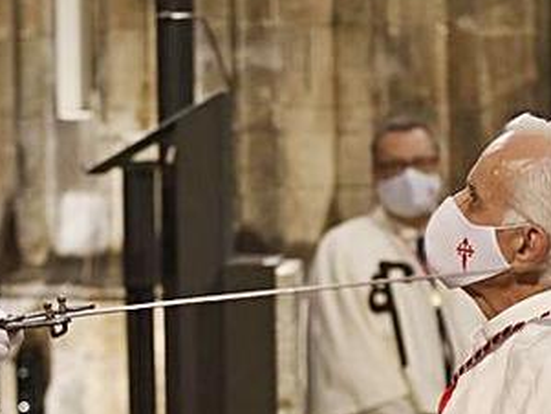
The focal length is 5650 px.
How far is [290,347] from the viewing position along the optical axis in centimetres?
1632

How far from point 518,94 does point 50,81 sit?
194 cm

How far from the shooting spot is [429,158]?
54.5 feet

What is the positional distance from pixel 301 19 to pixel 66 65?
114 cm

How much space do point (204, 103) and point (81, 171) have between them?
6.84 meters

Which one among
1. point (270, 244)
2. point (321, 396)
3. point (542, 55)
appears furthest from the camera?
point (542, 55)

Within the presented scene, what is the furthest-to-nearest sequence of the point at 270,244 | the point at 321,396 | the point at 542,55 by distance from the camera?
the point at 542,55, the point at 270,244, the point at 321,396

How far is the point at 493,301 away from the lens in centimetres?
805

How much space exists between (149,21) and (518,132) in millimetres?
12111

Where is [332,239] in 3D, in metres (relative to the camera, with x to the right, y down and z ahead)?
(0.17, 0.10, 16.77)

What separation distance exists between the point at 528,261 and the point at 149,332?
393 inches

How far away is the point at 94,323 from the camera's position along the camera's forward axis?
20205 millimetres

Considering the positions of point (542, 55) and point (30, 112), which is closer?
point (30, 112)

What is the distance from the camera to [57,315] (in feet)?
25.9

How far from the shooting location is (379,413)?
1629 centimetres

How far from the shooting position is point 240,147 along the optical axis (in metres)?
20.1

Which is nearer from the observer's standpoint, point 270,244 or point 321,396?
point 321,396

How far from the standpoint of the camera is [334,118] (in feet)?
66.8

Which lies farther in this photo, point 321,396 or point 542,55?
point 542,55

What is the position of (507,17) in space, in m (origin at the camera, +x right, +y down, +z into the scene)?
(0.89, -0.73, 21.68)

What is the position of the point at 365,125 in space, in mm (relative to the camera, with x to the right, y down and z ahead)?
(324, -295, 20426)

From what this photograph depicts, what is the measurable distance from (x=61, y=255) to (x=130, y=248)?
2741 mm

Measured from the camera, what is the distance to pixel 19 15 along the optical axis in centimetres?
2097
